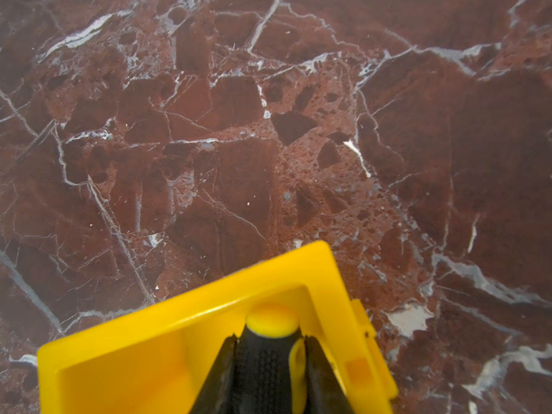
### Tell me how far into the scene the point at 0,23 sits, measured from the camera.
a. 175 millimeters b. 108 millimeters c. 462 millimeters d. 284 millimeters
d.

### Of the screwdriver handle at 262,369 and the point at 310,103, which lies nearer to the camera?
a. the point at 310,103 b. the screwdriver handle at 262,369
b.

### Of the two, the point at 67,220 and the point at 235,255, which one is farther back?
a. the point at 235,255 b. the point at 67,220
b.

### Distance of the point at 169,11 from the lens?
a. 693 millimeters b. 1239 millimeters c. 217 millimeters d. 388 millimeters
c.

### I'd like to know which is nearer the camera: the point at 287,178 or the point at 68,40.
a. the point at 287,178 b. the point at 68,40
a.

